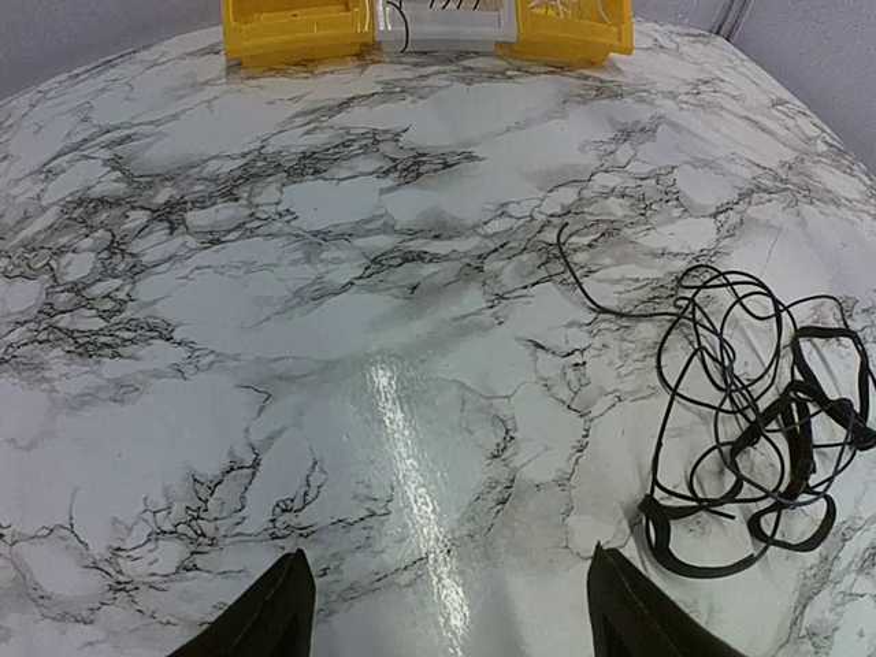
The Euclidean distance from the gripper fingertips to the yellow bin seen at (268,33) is 380 mm.
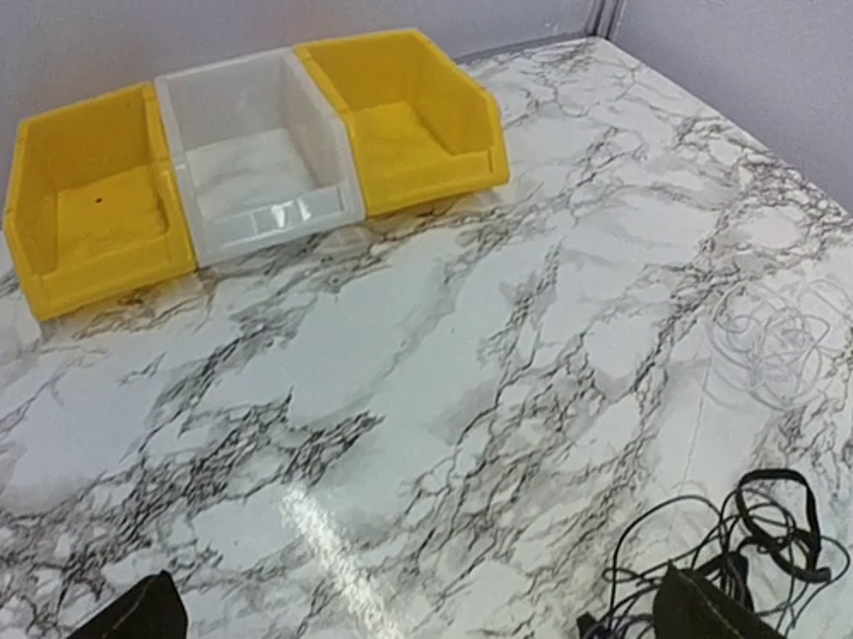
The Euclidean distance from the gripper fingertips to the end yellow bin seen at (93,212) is 445 mm.
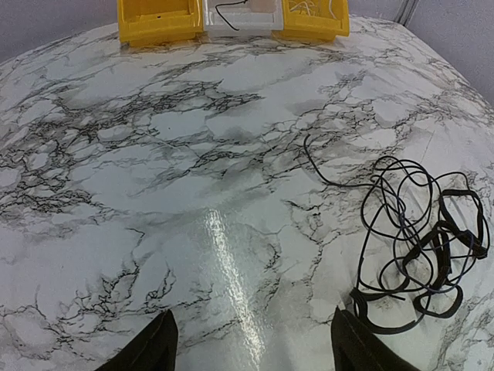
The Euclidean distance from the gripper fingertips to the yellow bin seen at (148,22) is 381 mm.
